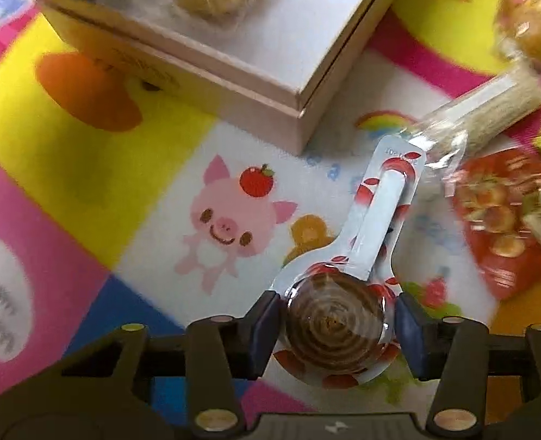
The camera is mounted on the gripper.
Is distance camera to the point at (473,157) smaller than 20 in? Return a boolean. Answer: True
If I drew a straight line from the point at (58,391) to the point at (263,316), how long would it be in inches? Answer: It comes to 2.4 in.
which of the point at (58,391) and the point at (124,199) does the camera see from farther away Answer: The point at (124,199) is farther.
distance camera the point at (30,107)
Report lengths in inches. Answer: Estimated at 9.4 in.
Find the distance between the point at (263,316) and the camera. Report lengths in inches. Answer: Somewhere near 4.3 in.
